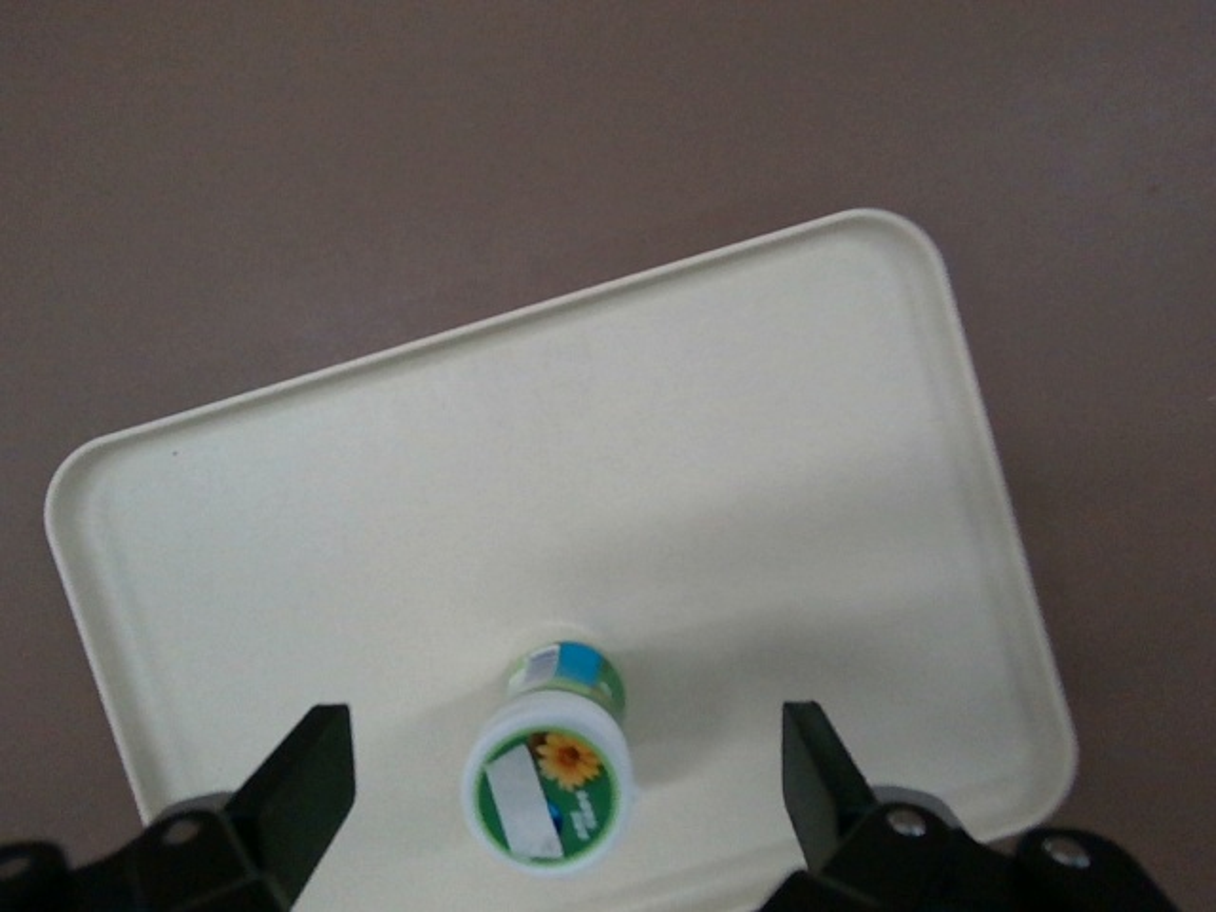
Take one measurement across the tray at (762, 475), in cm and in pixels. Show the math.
Real size: about 38.9 cm
Edges: (122, 755), (1010, 501)
Size in the image = sqrt((1010 - 122)^2 + (755 - 501)^2) = 924 px
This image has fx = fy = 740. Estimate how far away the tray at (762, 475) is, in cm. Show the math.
Distance = focal length * real size / size in the image = 740 * 38.9 / 924 = 31.2 cm
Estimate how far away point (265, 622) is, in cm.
31.2
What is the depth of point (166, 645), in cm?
31.2
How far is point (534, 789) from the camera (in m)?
0.232
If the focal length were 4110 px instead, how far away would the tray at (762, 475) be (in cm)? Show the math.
Distance = focal length * real size / size in the image = 4110 * 38.9 / 924 = 173.0 cm
